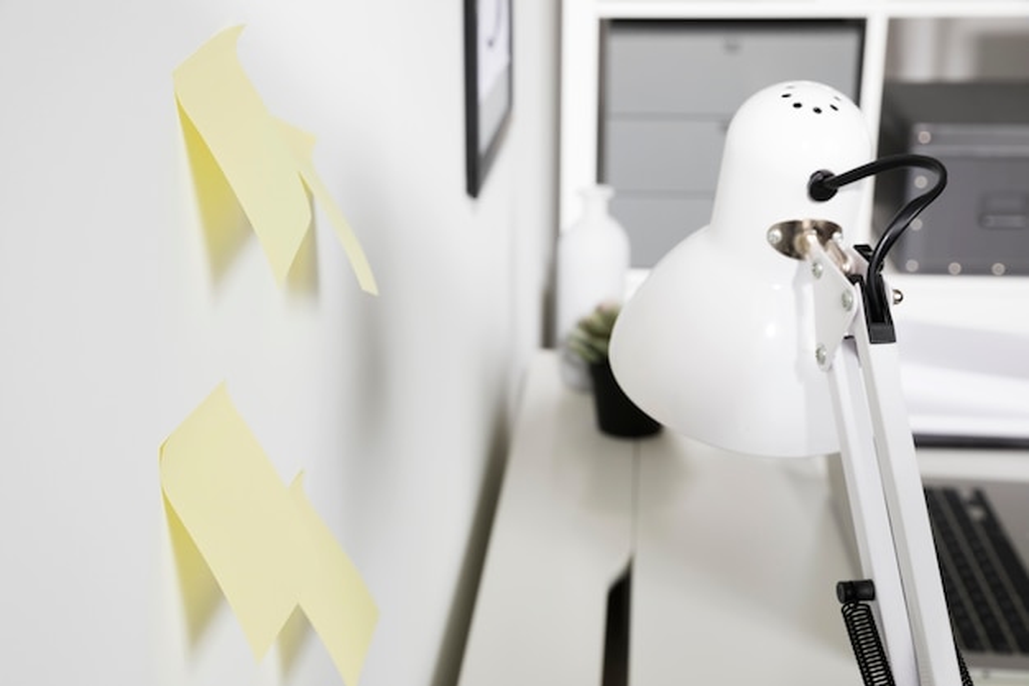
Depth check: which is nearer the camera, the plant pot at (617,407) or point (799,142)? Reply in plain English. Between the plant pot at (617,407) and point (799,142), the lens is nearest to point (799,142).
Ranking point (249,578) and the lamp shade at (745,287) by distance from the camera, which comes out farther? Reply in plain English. Of the two, point (249,578) and the lamp shade at (745,287), the farther is the lamp shade at (745,287).
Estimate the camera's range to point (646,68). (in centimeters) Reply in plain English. The distance between the lens and point (646,68) is 208.7 cm.
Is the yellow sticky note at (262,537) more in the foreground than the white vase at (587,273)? Yes.
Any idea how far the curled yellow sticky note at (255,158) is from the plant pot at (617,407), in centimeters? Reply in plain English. The estimated distance from the plant pot at (617,407) to the curled yellow sticky note at (255,158) is 85.1 cm.
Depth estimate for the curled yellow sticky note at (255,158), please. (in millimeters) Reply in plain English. The curled yellow sticky note at (255,158) lies at roughly 695 mm from the camera.
